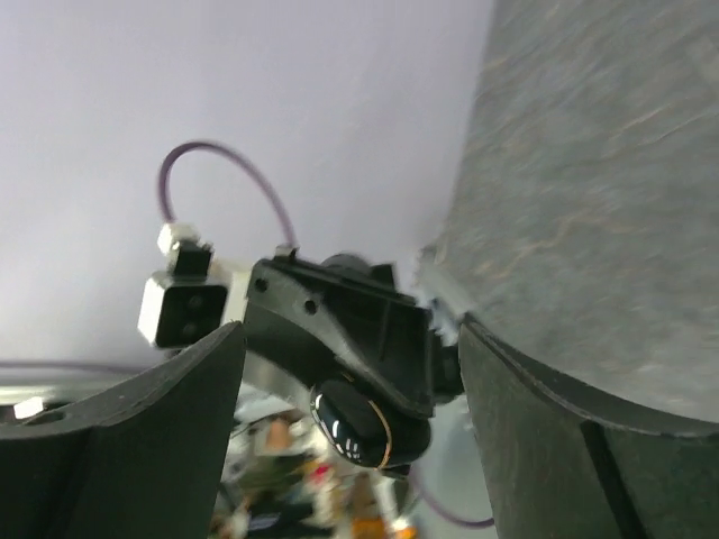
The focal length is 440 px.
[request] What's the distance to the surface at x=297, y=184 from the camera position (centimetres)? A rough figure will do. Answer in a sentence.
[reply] The surface at x=297, y=184 is at a depth of 73 cm.
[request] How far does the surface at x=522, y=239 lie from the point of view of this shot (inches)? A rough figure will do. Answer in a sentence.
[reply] In this image, the depth of the surface at x=522, y=239 is roughly 21 in.
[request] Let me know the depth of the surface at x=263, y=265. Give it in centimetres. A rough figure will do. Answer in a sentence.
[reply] The estimated depth of the surface at x=263, y=265 from the camera is 23 cm.
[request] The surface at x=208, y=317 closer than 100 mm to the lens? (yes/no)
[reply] no
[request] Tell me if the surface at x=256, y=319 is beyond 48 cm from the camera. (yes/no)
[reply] no
